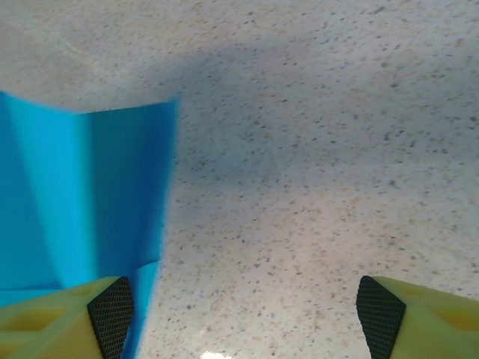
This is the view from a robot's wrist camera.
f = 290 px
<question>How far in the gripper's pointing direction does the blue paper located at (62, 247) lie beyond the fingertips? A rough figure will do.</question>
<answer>2 inches</answer>
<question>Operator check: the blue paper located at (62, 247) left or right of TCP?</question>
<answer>left</answer>
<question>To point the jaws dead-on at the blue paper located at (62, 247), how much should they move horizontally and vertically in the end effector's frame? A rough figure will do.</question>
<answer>left 4 inches and down 1 inch</answer>
